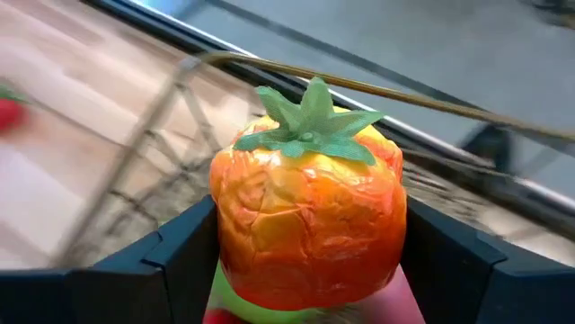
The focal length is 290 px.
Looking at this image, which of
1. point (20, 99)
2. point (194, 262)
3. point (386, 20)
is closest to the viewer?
point (194, 262)

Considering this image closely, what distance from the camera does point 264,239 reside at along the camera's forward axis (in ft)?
0.26

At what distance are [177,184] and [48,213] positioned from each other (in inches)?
3.99

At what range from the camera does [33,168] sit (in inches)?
9.78

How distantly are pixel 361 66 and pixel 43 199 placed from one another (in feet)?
4.67

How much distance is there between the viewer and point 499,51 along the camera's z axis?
1651mm

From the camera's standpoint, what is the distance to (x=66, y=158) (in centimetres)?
25.5

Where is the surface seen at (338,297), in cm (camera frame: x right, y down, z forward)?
(1.5, 4.0, 8.7)

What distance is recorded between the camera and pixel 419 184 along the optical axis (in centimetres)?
25.9

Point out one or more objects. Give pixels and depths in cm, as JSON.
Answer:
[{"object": "tomato", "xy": [308, 220], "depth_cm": 7.7}]

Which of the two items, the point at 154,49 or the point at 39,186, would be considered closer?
the point at 39,186

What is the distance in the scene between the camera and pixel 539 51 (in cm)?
167.0

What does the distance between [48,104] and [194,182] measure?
0.17 metres

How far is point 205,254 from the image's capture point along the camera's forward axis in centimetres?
8.3

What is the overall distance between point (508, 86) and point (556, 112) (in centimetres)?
24.3

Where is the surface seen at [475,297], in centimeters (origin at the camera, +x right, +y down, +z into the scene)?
(4.3, 3.1, 6.7)

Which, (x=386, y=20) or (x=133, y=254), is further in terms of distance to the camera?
(x=386, y=20)

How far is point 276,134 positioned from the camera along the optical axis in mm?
92
